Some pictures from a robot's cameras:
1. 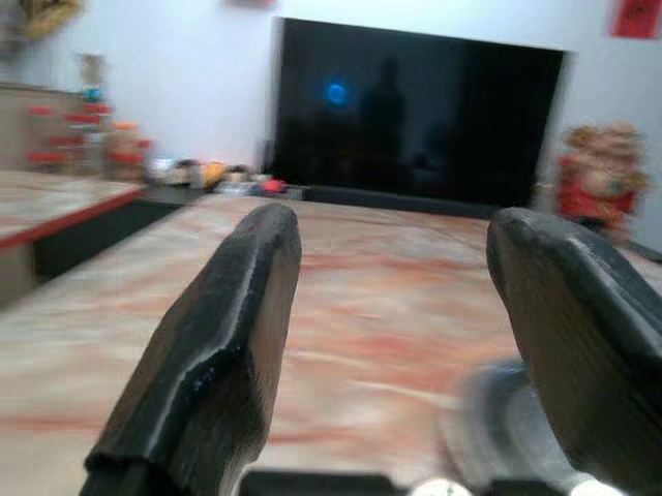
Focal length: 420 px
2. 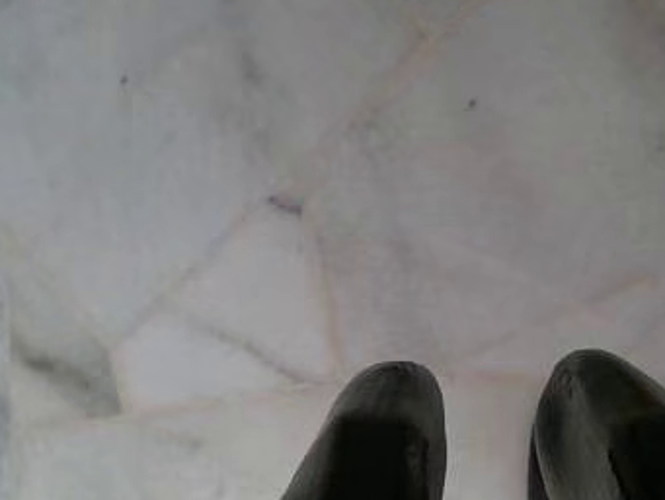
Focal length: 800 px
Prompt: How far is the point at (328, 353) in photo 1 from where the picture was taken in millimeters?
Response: 365 mm.

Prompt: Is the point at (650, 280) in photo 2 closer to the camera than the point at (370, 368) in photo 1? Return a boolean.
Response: False

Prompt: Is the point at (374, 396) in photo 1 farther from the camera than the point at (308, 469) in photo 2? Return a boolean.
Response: True

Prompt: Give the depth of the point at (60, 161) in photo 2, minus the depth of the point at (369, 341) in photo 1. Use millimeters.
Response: 356 mm.

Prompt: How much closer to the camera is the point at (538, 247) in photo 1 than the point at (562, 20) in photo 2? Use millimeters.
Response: 594 mm.

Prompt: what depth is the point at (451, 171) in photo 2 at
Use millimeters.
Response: 666 mm.

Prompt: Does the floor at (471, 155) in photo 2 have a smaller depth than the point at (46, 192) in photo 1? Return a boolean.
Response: True

